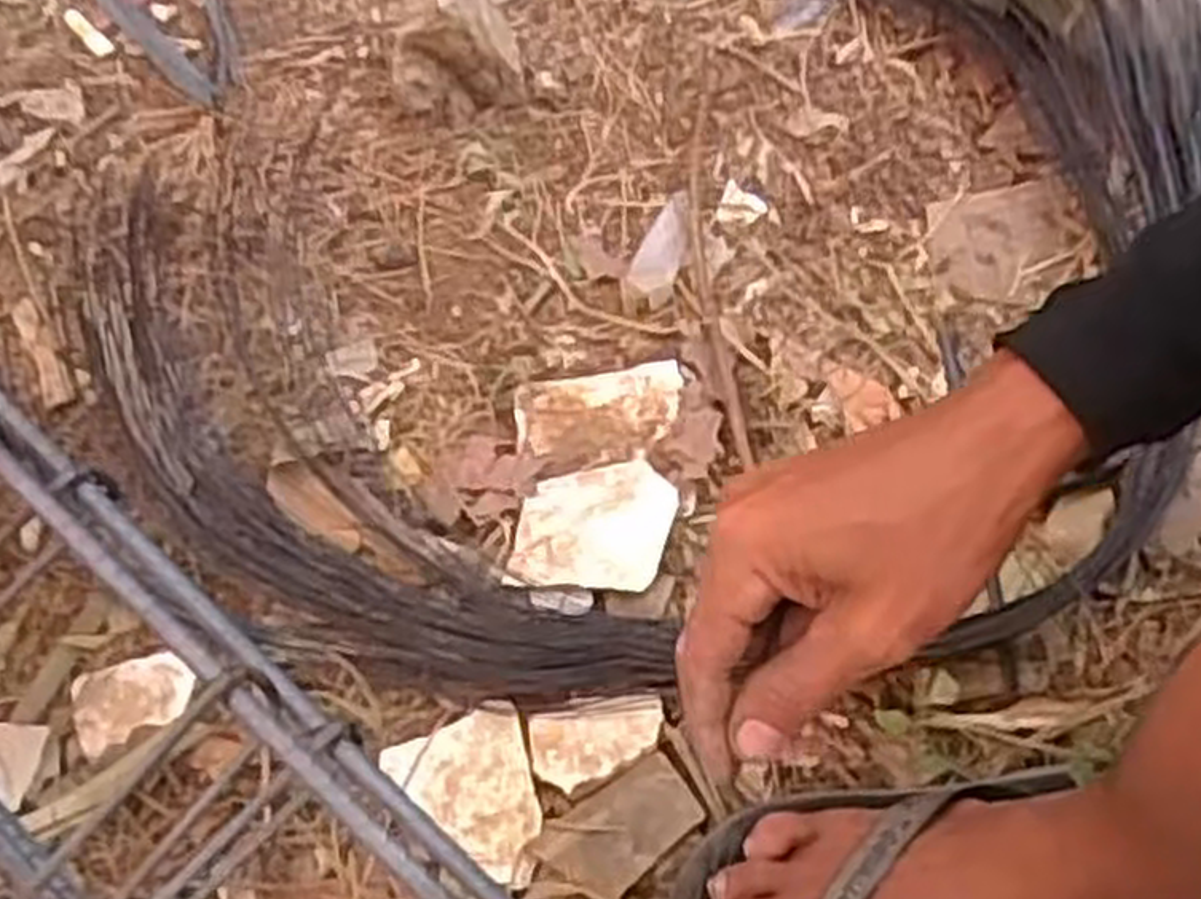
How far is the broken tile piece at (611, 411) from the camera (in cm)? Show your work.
Opposite edges: (516, 434), (683, 403)
Real size: about 8.9 cm
Size in the image = sqrt((683 - 516)^2 + (434 - 403)^2) = 170 px
Focal length: about 1280 px
Depth = focal length * real size / size in the image = 1280 * 8.9 / 170 = 67.0 cm
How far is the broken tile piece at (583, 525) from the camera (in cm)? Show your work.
Opposite edges: (515, 522), (675, 522)
Real size: about 8.0 cm
Size in the image = 675 - 515 = 160 px
Depth = focal length * real size / size in the image = 1280 * 8.0 / 160 = 64.0 cm
